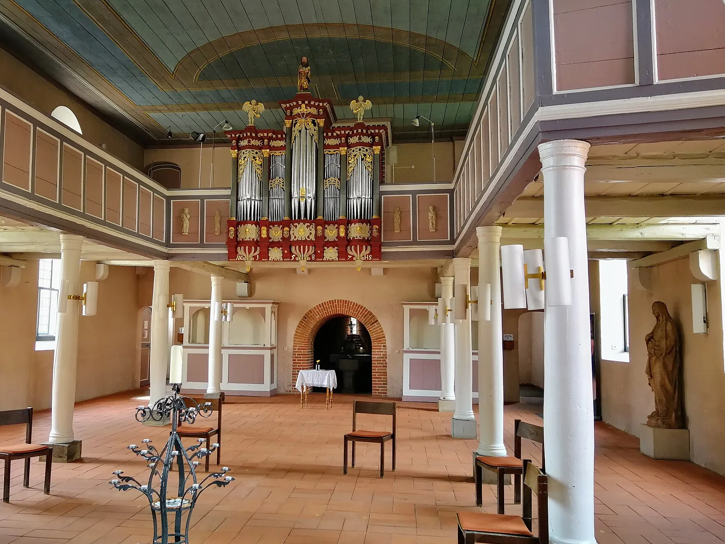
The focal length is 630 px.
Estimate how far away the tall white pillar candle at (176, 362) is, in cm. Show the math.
Endpoints: (177, 344), (175, 384)
Actual span ~ 31.4 cm
Apparent span = sqrt((177 - 175)**2 + (384 - 344)**2) = 40 px
Depth = focal length * actual span / apparent span = 630 * 31.4 / 40 = 494.6 cm
